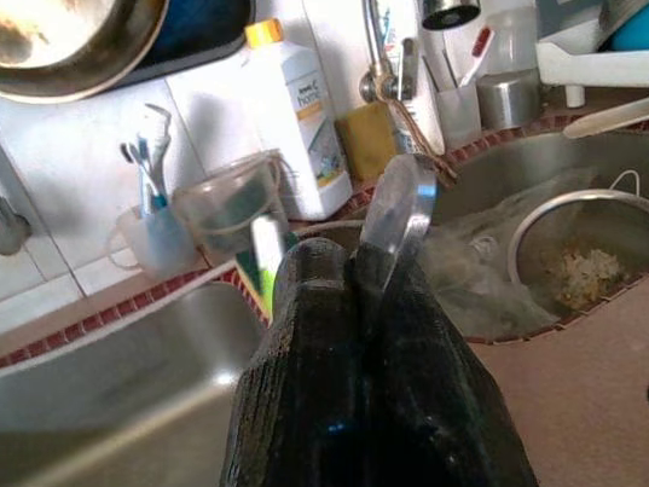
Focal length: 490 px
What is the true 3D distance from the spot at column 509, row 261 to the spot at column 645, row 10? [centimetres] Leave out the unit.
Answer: 37.4
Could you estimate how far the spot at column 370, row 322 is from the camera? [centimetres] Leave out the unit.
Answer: 7.2
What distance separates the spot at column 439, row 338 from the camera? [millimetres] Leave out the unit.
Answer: 66
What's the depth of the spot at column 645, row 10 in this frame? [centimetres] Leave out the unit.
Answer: 61.2
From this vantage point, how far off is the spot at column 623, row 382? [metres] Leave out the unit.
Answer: 0.264
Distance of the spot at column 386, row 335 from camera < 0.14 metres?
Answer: Yes
